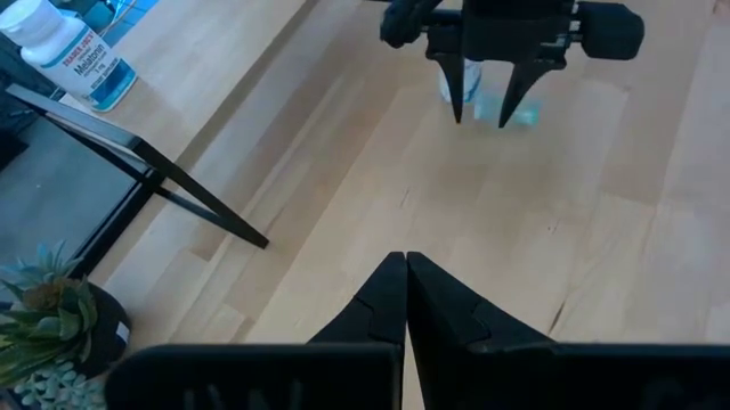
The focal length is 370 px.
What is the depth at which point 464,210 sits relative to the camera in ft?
1.17

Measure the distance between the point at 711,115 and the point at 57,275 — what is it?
2.078 feet

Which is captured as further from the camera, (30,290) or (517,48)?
(30,290)

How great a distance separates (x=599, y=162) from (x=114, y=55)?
1.473 ft

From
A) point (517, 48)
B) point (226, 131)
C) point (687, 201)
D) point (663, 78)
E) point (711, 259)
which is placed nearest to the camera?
point (517, 48)

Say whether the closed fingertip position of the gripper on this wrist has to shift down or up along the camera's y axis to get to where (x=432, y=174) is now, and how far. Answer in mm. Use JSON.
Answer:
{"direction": "up", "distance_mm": 54}

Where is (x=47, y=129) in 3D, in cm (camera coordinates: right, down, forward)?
(-203.8, -50.3, 231.5)

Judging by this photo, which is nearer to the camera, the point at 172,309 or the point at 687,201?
the point at 687,201

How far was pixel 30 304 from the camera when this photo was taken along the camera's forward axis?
0.31 metres

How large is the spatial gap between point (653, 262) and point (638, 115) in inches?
5.93

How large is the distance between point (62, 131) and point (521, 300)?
9.399 feet

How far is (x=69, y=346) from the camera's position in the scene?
1.038 feet

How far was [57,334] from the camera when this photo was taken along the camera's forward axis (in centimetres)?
30.6

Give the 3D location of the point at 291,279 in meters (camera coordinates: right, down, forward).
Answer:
(-0.078, 0.072, 0.371)

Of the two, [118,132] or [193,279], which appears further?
[193,279]

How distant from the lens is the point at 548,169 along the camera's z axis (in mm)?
352

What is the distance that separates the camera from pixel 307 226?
396mm

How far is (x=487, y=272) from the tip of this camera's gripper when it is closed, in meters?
0.24

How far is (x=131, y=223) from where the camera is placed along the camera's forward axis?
46.7cm

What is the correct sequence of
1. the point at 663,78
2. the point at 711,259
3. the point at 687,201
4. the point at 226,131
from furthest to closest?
1. the point at 226,131
2. the point at 663,78
3. the point at 687,201
4. the point at 711,259

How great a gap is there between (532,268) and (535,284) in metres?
0.01

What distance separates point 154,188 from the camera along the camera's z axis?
48.2 centimetres

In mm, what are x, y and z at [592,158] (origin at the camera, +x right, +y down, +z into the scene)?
(211, -47, 345)

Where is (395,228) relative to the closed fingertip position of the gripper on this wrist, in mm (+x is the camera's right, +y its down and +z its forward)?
(16, 1, 257)

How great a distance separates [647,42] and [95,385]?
654 mm

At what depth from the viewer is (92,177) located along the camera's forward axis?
1.96m

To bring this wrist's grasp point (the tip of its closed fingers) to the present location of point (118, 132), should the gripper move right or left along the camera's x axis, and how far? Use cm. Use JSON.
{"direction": "left", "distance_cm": 18.5}
